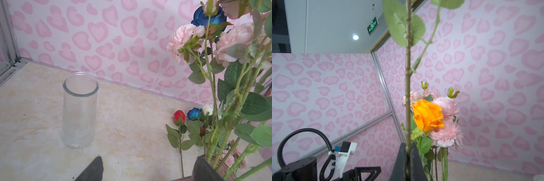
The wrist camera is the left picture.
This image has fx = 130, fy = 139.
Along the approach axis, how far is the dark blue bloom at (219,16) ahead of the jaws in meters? ~0.218 m
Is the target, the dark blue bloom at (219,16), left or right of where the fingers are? right
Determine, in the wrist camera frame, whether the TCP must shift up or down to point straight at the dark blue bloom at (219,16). up
